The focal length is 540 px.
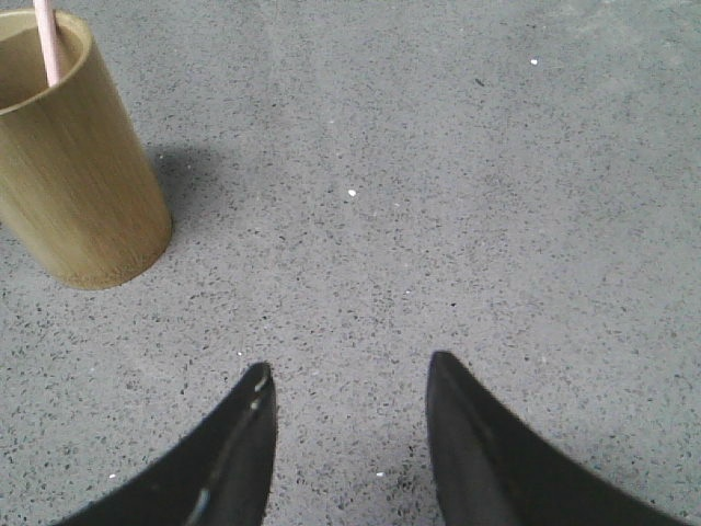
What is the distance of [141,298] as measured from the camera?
31.2cm

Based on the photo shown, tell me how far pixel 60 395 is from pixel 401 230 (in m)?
0.209

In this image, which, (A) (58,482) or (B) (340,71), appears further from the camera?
(B) (340,71)

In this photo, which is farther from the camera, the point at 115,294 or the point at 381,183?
the point at 381,183

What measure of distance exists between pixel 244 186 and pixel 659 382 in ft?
0.879

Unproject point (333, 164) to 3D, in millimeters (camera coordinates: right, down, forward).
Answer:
(-9, -60, 376)

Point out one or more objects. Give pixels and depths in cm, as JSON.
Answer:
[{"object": "holder", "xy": [70, 187], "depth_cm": 25.2}]

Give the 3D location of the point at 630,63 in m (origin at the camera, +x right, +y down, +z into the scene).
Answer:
(0.228, -0.150, 0.437)

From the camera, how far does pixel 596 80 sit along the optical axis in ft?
1.393

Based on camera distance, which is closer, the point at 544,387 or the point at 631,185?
the point at 544,387

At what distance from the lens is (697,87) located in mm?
417

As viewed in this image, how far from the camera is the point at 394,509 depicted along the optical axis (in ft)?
0.801

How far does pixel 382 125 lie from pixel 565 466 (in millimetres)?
349

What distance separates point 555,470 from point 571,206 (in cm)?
30.6

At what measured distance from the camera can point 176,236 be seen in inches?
13.35

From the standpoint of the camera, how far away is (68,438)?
0.872ft

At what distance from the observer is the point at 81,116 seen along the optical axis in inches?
9.36

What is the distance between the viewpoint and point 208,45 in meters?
0.464
